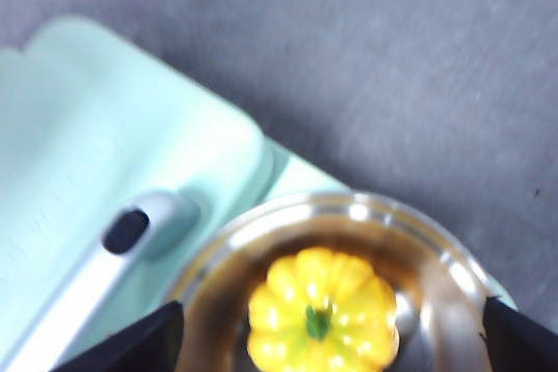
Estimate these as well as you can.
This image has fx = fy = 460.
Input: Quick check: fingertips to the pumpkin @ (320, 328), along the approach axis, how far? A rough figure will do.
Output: Estimated 9 centimetres.
